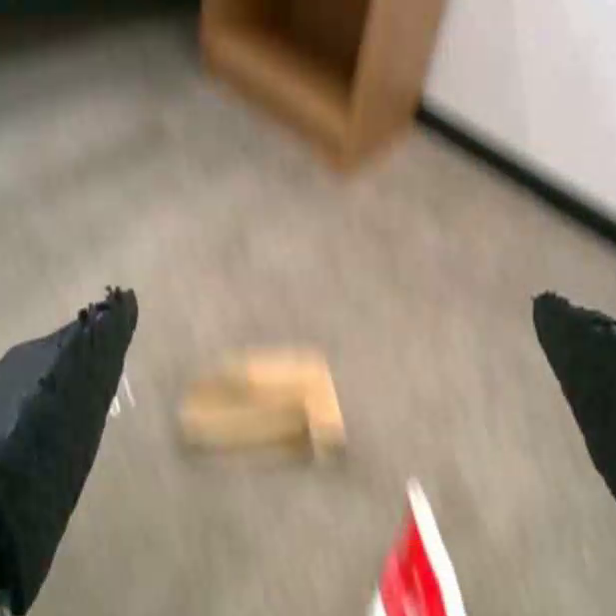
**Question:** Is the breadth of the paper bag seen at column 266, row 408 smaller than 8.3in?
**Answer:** yes

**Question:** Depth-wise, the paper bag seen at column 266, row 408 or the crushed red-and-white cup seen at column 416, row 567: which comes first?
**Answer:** the crushed red-and-white cup

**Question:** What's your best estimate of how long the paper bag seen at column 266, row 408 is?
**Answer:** 0.192m

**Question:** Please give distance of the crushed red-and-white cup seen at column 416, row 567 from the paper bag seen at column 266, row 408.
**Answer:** 0.200m

